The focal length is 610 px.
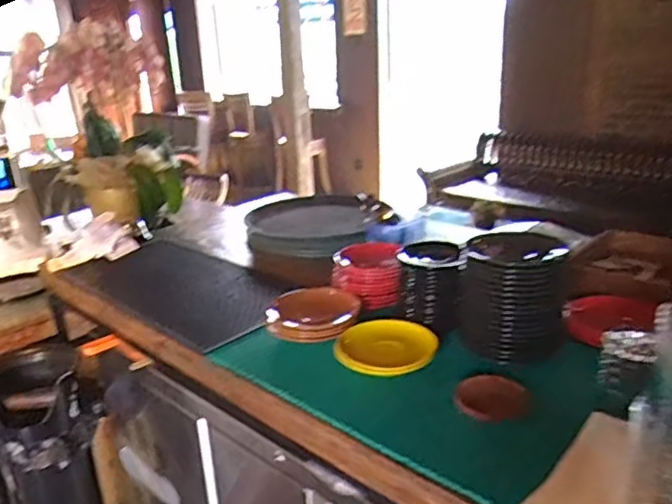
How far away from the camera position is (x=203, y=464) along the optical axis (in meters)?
1.171

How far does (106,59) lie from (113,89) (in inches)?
4.12

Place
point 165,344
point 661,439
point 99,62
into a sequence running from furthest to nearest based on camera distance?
point 99,62 → point 165,344 → point 661,439

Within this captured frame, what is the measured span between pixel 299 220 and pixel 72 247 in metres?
0.585

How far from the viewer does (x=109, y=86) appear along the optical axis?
6.661 feet

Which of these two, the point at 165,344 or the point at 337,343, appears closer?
the point at 337,343

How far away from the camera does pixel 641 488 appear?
546mm

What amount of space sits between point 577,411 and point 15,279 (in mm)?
1541

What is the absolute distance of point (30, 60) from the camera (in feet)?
5.913

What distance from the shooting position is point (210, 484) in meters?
1.198

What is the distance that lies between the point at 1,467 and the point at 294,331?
819 mm

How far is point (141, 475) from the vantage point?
4.764 ft

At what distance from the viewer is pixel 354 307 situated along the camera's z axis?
106.2 cm

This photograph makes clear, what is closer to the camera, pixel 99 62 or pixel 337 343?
pixel 337 343

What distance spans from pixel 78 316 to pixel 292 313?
66.0 cm

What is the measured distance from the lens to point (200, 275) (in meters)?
1.525

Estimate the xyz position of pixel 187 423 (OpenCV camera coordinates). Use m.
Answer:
(-0.289, 0.335, 1.169)

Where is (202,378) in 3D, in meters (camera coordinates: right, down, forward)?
(-0.226, 0.214, 1.019)

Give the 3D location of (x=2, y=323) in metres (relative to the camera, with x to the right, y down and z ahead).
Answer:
(-0.895, 0.194, 1.584)

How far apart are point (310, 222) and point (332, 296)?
48.4 cm

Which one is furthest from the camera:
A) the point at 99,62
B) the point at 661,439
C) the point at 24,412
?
the point at 99,62

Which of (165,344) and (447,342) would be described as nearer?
(447,342)

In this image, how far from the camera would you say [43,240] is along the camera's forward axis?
175.7 cm
